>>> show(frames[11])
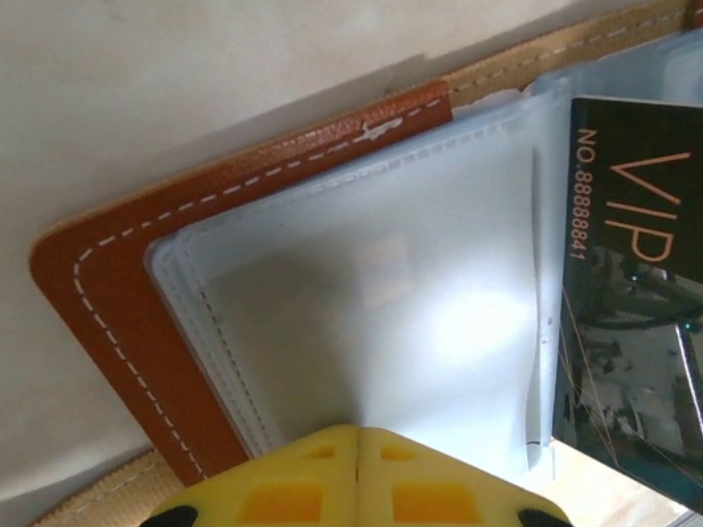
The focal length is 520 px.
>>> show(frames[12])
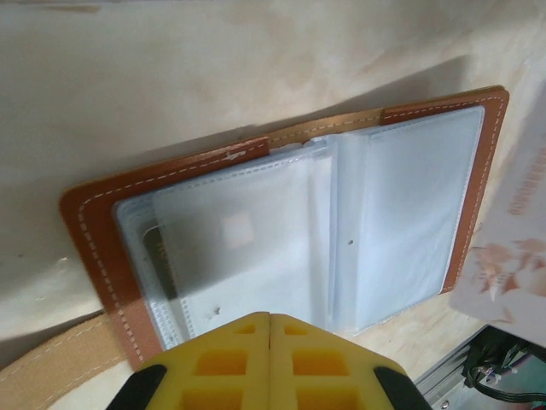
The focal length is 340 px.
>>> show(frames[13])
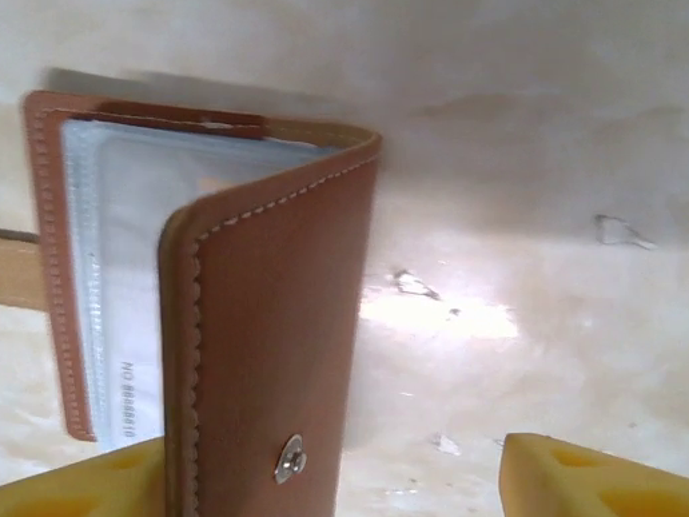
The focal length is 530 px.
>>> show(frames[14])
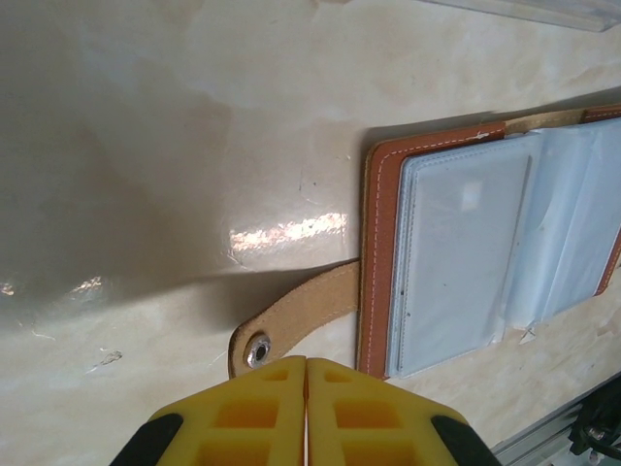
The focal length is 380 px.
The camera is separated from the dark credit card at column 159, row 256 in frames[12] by 3.7 inches.
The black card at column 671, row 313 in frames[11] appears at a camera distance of 3.2 inches.
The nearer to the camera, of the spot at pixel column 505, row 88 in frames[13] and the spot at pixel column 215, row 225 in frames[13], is the spot at pixel column 215, row 225 in frames[13].
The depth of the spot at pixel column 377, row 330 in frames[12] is 7.7 inches.
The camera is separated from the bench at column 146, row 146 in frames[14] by 3.5 inches.
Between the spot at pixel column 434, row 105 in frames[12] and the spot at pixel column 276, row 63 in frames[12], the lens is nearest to the spot at pixel column 276, row 63 in frames[12].
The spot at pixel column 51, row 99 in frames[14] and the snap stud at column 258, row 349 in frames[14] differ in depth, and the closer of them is the spot at pixel column 51, row 99 in frames[14].
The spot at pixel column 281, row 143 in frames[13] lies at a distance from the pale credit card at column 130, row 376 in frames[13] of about 3.0 inches.
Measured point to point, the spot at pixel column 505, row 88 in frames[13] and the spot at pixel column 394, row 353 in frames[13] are 2.9 inches apart.
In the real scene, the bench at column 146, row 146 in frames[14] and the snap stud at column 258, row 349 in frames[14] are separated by 2.5 inches, point to point.
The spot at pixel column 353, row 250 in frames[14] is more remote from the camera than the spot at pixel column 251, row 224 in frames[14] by 0.8 inches.
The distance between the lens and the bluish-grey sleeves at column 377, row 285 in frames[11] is 3.0 inches.
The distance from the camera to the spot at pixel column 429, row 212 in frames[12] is 5.5 inches.
